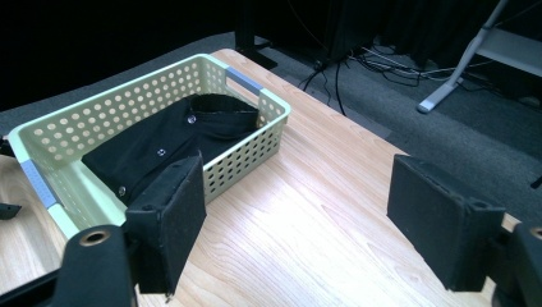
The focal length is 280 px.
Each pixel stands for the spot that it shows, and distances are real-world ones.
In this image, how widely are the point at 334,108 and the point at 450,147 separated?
2.093 feet

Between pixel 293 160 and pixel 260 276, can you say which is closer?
pixel 260 276

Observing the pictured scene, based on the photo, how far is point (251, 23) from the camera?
165.5 cm

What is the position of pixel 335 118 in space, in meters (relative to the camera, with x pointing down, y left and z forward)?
(-0.066, -0.120, 0.507)

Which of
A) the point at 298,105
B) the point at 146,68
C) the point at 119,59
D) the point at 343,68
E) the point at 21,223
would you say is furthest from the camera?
the point at 343,68

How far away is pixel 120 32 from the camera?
1.369m

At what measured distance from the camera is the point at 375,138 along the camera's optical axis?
18.86 inches

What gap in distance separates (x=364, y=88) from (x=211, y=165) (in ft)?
5.382

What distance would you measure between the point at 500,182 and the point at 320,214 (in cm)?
138.4

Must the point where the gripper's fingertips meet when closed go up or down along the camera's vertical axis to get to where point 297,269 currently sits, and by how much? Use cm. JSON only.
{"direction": "down", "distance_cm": 12.6}

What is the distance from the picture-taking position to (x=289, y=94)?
54.8 centimetres

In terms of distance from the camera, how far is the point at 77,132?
387 millimetres

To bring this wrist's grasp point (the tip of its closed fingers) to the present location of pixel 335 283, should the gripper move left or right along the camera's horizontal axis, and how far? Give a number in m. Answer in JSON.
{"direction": "right", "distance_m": 0.066}

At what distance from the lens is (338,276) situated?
1.050ft

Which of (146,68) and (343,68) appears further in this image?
(343,68)

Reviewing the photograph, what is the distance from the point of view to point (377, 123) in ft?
5.034

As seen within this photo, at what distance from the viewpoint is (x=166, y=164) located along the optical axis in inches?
14.40

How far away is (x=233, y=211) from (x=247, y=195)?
3.2 centimetres

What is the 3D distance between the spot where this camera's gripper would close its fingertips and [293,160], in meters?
0.322

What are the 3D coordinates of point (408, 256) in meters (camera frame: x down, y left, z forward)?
(0.126, -0.172, 0.342)

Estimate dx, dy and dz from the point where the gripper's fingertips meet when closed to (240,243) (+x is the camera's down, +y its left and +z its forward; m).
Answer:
(0.101, 0.044, 0.228)

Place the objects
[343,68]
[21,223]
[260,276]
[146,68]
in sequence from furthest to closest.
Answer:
1. [343,68]
2. [146,68]
3. [21,223]
4. [260,276]

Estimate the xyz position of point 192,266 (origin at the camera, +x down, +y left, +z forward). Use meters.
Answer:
(0.129, 0.089, 0.318)

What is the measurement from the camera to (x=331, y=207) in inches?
15.03

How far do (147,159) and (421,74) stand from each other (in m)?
2.004

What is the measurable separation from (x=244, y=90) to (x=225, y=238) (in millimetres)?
277
